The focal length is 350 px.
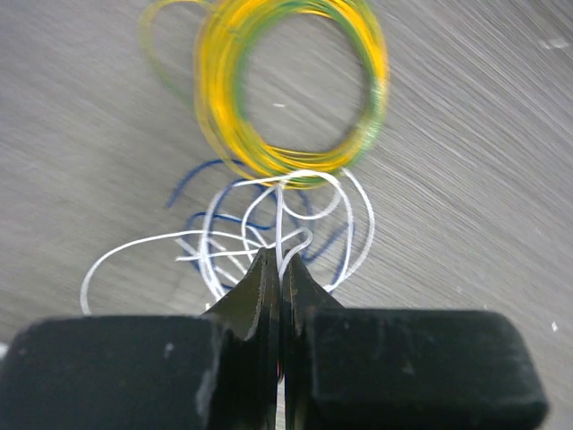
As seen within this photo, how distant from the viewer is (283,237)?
243 mm

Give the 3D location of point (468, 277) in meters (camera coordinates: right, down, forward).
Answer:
(0.146, 0.048, 0.281)

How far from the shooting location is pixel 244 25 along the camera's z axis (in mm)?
206

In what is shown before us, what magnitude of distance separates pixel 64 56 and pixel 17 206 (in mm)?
91

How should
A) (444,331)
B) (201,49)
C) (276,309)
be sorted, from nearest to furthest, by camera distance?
1. (444,331)
2. (276,309)
3. (201,49)

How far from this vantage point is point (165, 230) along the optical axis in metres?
0.225

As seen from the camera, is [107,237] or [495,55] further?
[495,55]

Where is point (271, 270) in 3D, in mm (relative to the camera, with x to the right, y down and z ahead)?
(-5, 17, 114)

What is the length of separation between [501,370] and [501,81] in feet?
0.954

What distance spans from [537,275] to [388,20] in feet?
0.790

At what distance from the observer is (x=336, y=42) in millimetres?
228

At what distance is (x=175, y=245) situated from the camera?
228mm

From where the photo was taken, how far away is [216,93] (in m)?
0.207

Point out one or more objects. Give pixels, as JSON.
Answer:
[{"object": "yellow wire ring", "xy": [218, 90]}, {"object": "white cable", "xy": [215, 237]}]

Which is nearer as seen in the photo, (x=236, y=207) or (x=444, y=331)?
(x=444, y=331)

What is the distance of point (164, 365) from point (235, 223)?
0.204 metres

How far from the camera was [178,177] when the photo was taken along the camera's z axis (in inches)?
8.73

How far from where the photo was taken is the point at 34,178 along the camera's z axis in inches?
8.06
